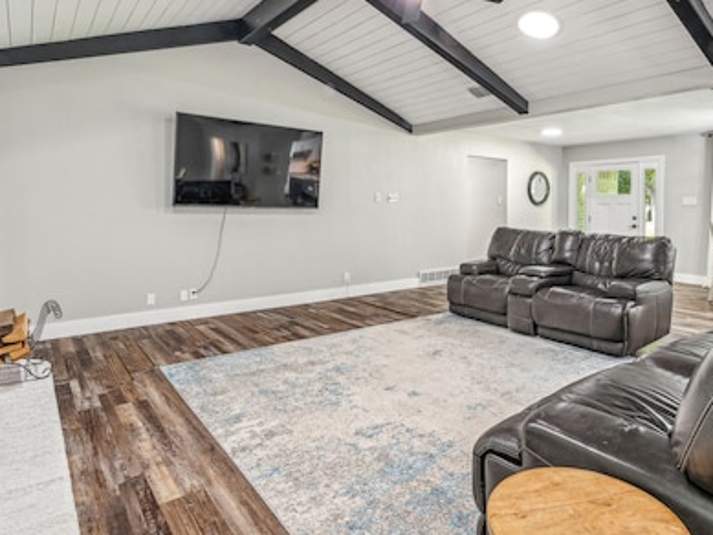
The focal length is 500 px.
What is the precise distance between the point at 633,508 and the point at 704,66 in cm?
417

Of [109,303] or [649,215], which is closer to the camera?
[109,303]

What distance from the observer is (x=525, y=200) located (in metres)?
8.63

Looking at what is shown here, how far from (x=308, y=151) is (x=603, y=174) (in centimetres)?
567

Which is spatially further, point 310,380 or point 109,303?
point 109,303

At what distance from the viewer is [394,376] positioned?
3602 millimetres

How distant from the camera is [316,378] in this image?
11.9 ft

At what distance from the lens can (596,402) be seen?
1830 millimetres

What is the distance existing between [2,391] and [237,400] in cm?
119

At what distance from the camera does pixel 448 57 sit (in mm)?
4701

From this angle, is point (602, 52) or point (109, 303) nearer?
point (602, 52)

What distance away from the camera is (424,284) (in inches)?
291

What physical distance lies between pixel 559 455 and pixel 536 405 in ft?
1.32

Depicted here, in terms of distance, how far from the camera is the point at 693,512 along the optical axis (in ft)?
3.90

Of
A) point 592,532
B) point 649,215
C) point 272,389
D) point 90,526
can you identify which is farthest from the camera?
point 649,215

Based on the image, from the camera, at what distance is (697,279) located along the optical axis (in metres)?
7.32

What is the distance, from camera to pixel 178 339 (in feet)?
15.4

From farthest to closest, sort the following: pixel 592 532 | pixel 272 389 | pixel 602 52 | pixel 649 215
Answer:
1. pixel 649 215
2. pixel 602 52
3. pixel 272 389
4. pixel 592 532

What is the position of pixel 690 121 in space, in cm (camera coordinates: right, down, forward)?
(454, -198, 623)

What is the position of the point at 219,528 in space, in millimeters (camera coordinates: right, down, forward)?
(-516, 999, 2080)

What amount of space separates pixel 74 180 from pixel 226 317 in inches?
76.1

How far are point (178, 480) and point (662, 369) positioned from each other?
7.47 feet

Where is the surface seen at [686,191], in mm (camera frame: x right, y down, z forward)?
(5233, -1207, 7349)
